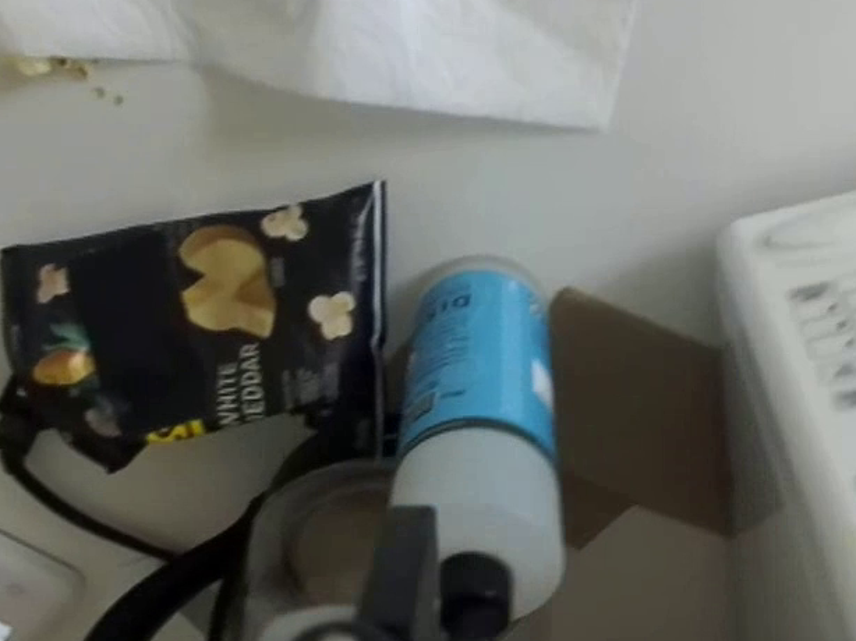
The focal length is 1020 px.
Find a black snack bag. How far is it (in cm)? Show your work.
Pixel: (194, 325)
Edges: (9, 358), (381, 308)
Apparent size = sqrt((381 - 9)**2 + (358 - 308)**2) = 375 px
Real size ~ 16.5 cm
Distance from the camera = focal length * real size / apparent size = 1020 * 16.5 / 375 = 44.9 cm
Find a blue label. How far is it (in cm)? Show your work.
Pixel: (480, 350)
Edges: (410, 360), (548, 366)
Apparent size = sqrt((548 - 410)**2 + (366 - 360)**2) = 138 px
Real size ~ 5.7 cm
Distance from the camera = focal length * real size / apparent size = 1020 * 5.7 / 138 = 42.1 cm
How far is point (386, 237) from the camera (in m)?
0.47
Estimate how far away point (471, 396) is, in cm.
38.5
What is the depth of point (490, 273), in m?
0.46
